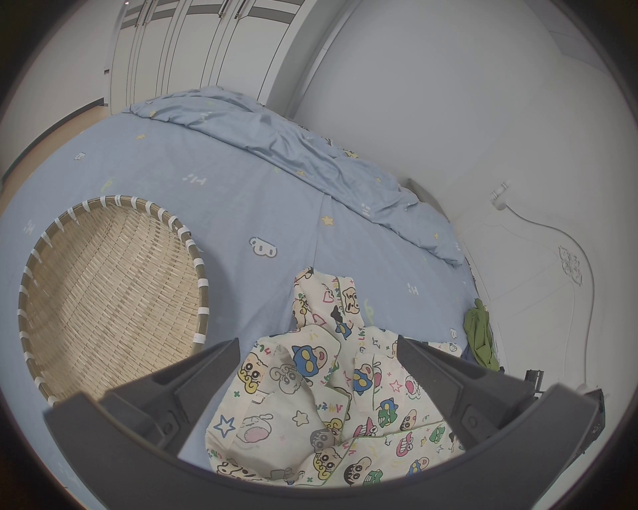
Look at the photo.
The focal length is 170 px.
How far back from the lens is pixel (427, 196)?
(A) 0.67 metres (B) 4.87 metres (C) 2.51 metres (D) 1.30 metres
Answer:
D
How far back from the lens is pixel (280, 100)?
(A) 3.97 metres (B) 0.40 metres (C) 1.85 metres (D) 0.86 metres
Answer:
D
How far back from the lens is pixel (335, 105)?
(A) 1.77 metres (B) 1.05 metres
Answer:
B
How far back from the lens is pixel (393, 261)?
(A) 2.46 metres (B) 0.82 metres (C) 0.47 metres (D) 1.42 metres
Answer:
C
